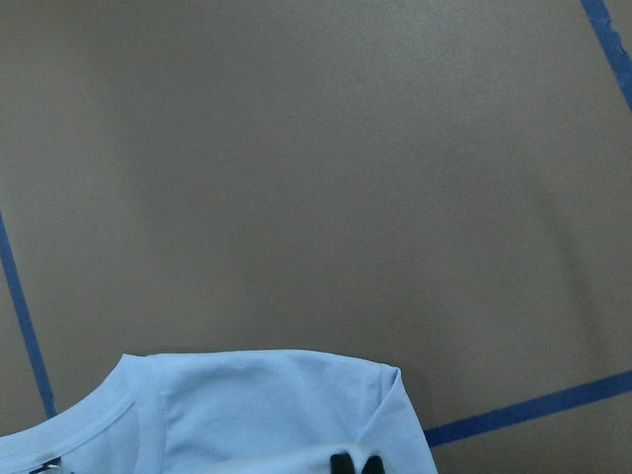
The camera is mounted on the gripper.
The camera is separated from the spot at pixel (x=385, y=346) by 26 cm.
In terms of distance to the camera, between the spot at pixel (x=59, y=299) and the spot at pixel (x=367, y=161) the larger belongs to the spot at pixel (x=59, y=299).
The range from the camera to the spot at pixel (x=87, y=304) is 30 cm.
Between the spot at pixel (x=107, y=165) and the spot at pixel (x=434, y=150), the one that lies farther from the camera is the spot at pixel (x=107, y=165).
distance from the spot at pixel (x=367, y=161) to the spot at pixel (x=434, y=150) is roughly 4 cm
